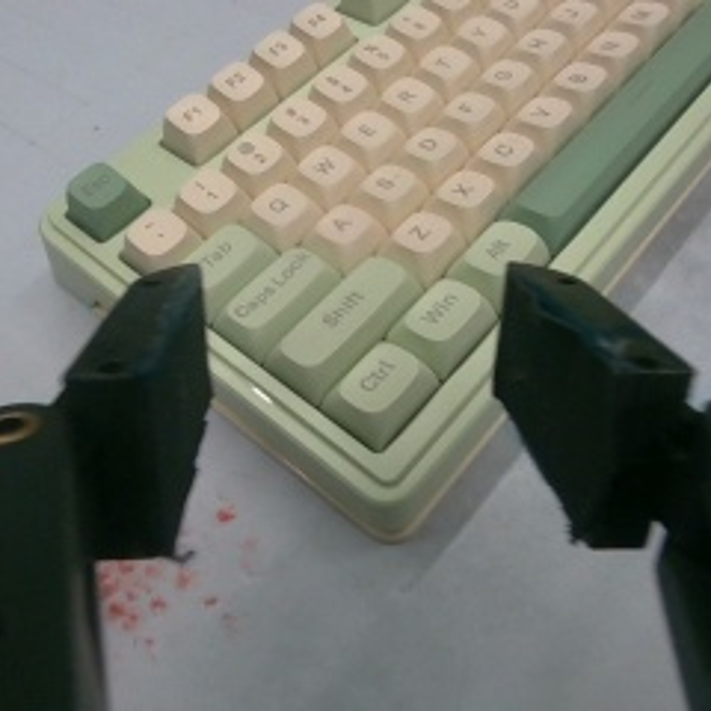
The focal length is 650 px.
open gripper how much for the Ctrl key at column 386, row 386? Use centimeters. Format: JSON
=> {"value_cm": 2.1}
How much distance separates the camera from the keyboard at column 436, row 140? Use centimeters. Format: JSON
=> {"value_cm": 18.3}
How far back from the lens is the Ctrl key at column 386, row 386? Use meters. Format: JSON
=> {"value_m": 0.143}
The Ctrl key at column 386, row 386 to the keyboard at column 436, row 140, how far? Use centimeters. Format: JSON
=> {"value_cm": 8.1}
